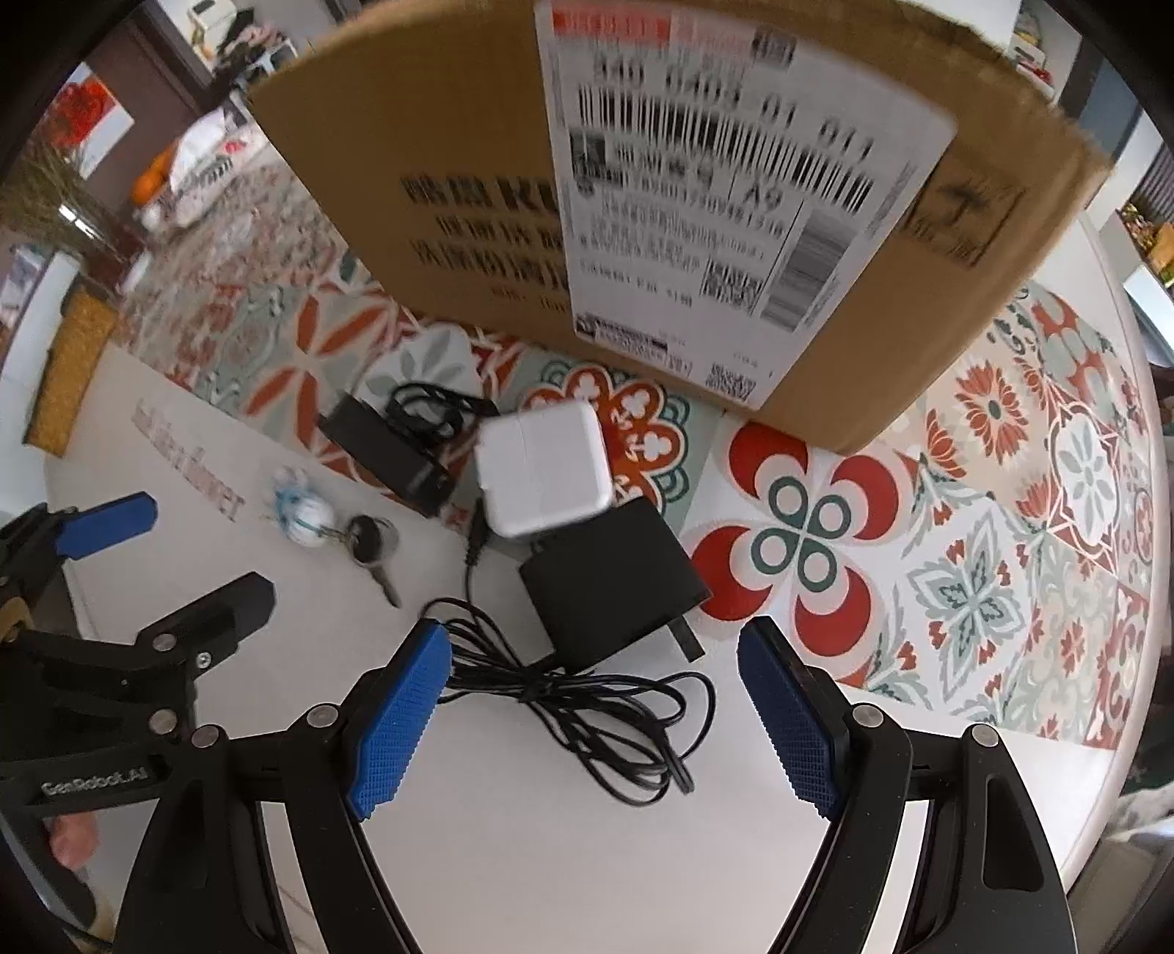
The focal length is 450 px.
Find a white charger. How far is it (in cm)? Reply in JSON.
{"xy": [544, 475], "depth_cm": 15.2}
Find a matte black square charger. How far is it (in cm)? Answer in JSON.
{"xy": [613, 577], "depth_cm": 13.9}
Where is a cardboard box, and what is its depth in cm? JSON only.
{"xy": [467, 194], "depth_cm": 10.6}
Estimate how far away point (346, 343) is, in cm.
21.9
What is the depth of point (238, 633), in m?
0.098
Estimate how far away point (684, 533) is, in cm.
16.9
